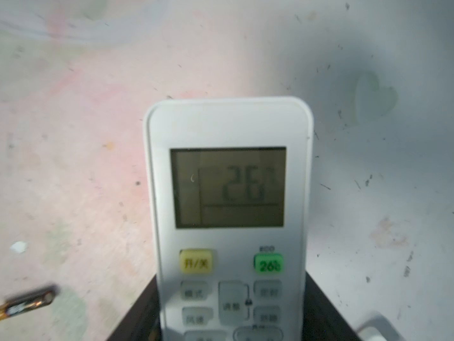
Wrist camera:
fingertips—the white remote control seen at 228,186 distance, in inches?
1.9 in
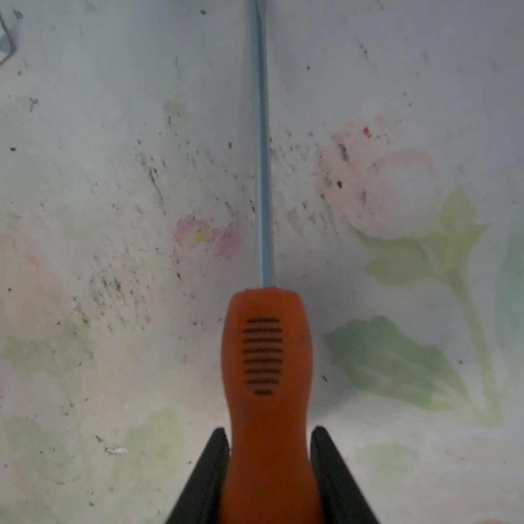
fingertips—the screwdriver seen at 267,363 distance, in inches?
1.5 in
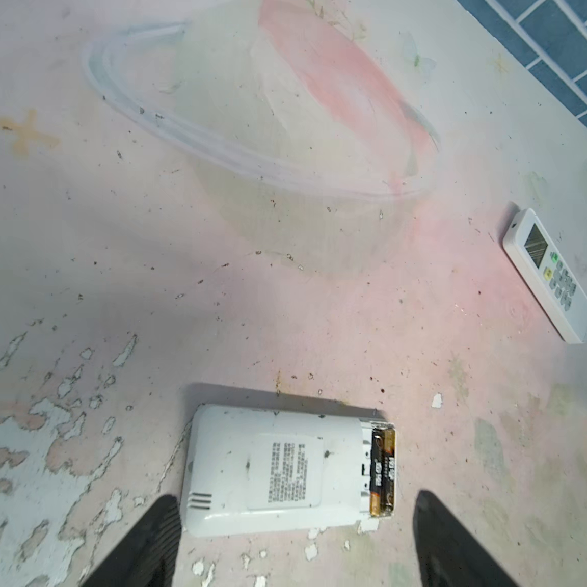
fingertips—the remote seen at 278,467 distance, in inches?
3.3 in
